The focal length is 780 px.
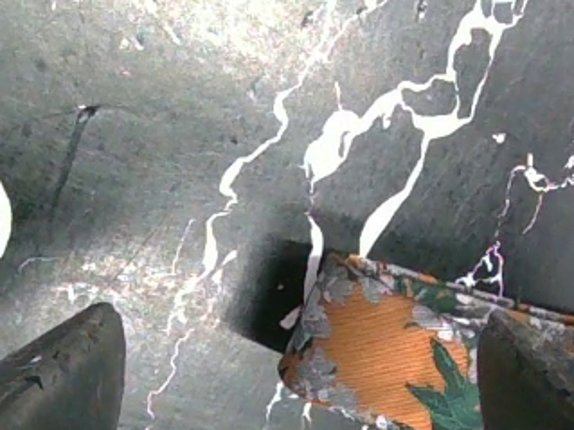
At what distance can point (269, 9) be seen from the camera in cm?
19.2

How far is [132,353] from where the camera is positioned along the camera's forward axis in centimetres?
19.9

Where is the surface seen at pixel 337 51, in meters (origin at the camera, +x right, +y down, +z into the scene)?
(0.013, -0.042, 0.202)

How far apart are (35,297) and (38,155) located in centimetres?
3.4

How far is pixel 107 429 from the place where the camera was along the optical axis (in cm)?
13.7

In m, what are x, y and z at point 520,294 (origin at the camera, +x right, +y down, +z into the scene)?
(0.077, 0.026, 0.254)

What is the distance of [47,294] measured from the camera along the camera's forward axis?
0.611 feet

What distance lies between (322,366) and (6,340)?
0.262 ft

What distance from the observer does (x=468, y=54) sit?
221mm

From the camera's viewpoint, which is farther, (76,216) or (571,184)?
(571,184)

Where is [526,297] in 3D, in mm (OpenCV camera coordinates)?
(80, 28, 256)

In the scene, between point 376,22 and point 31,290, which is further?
point 376,22

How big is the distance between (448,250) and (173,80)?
0.101 meters

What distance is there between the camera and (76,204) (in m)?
0.183

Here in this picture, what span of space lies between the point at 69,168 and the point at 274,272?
0.203 ft

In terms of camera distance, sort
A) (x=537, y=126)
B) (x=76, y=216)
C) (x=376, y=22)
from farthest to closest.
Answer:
(x=537, y=126), (x=376, y=22), (x=76, y=216)

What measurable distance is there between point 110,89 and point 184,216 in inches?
1.43

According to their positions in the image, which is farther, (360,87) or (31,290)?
(360,87)

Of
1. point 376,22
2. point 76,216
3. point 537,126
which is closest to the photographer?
point 76,216

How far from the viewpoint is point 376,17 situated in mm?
205

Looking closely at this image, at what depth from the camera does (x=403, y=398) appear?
20.3 cm

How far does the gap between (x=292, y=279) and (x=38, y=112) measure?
80 mm

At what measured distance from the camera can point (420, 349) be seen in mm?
201
